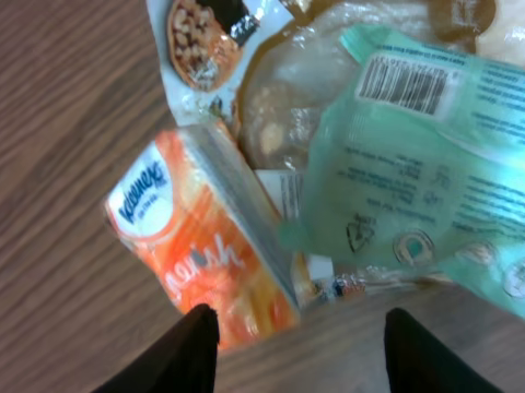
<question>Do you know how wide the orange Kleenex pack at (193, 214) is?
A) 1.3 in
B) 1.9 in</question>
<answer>B)</answer>
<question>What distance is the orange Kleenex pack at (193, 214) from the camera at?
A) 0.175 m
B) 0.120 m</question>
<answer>B)</answer>
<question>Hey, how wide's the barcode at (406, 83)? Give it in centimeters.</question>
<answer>1.4 cm.</answer>
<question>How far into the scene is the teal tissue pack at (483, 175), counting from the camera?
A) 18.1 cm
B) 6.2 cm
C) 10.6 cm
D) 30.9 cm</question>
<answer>C)</answer>
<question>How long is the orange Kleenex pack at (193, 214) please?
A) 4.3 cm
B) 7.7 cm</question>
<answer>B)</answer>
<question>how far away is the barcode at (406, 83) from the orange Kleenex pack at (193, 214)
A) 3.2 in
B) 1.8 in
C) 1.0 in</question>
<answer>A)</answer>
